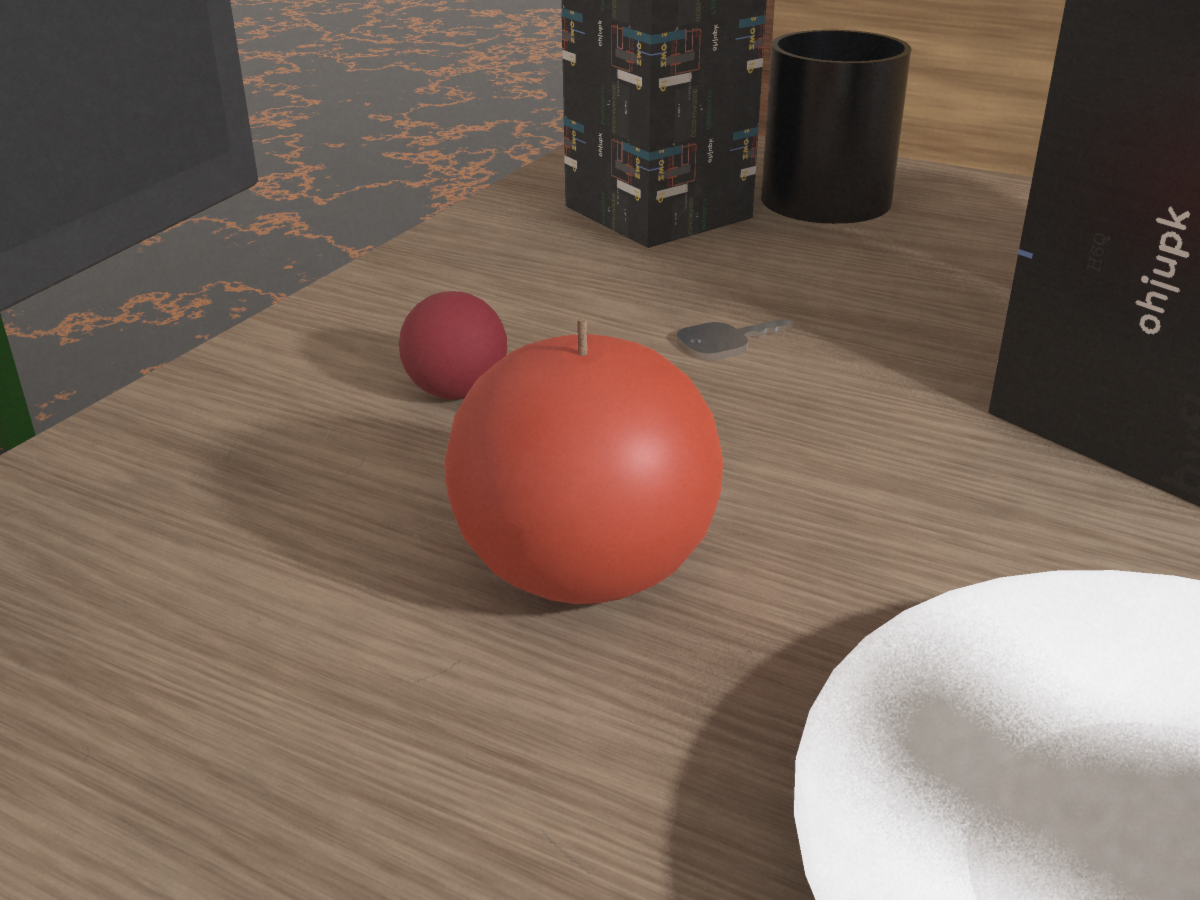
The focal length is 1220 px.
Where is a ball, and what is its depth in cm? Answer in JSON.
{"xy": [451, 343], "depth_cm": 43.0}
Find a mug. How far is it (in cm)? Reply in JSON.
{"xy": [834, 124], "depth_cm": 58.1}
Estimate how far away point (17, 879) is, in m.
0.271
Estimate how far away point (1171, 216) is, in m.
0.367
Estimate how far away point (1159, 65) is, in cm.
35.4
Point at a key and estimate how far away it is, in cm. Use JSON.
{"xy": [723, 338], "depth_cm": 49.1}
